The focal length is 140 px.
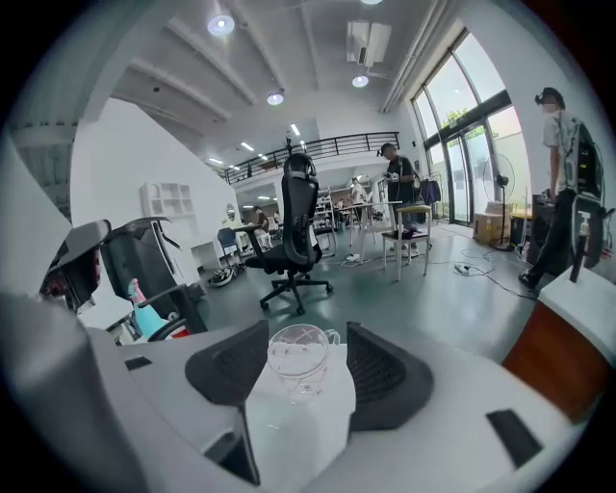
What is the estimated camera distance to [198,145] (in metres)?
4.992

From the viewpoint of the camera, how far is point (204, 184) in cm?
291.3

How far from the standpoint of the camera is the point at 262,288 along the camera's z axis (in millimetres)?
1622

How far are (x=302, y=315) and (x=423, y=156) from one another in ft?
20.122

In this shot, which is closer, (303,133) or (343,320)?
(343,320)

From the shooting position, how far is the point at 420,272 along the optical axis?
1.352 m

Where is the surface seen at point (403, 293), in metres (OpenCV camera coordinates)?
(0.818, 0.373, 1.104)

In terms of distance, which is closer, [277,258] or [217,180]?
[277,258]

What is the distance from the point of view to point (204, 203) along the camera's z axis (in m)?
2.923

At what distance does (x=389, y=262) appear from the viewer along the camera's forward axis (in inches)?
68.99

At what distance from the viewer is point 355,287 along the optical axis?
4.454ft

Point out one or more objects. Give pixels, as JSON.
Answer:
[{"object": "glass cup", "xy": [303, 358]}]

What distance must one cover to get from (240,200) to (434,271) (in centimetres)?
783.6

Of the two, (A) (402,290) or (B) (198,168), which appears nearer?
(A) (402,290)

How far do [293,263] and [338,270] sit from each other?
91.0 cm

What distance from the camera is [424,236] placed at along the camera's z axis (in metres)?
1.134

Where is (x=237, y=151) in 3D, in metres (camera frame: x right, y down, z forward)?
(-3.316, -4.524, 5.461)

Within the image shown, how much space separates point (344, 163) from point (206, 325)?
6.192m
